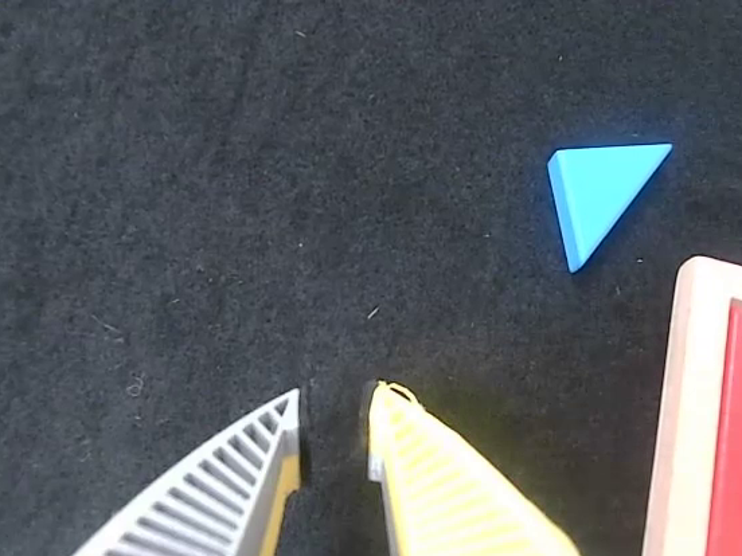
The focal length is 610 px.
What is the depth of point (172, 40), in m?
0.18
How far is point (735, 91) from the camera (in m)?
0.18
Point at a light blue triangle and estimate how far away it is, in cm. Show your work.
Pixel: (601, 194)
Edges: (551, 155), (625, 211)
Span in pixels = sqrt((625 - 551)^2 + (211 - 155)^2) = 93 px
True span ≈ 2.5 cm
Distance from the camera = focal length * true span / span in pixels = 610 * 2.5 / 93 = 16.4 cm
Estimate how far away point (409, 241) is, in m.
0.17
